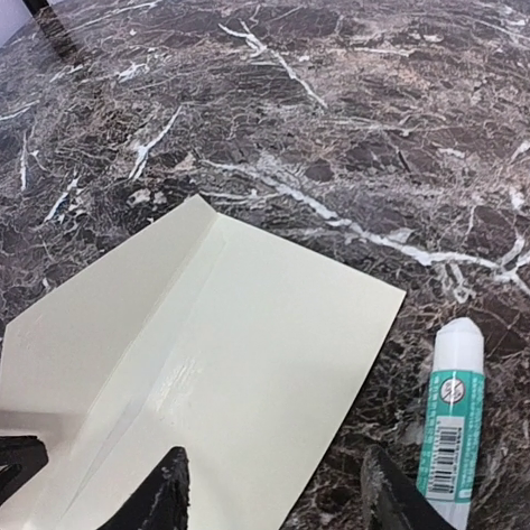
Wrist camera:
**Question:** Suppose a tracker confused the two and placed the small white cap at x=459, y=338 at the envelope's location. In the image, is its error toward the left or right?
**Answer:** left

**Question:** To grab the envelope from the side while staying clear of the small white cap at x=459, y=338, approach from its left or right side, camera's view?
**Answer:** left

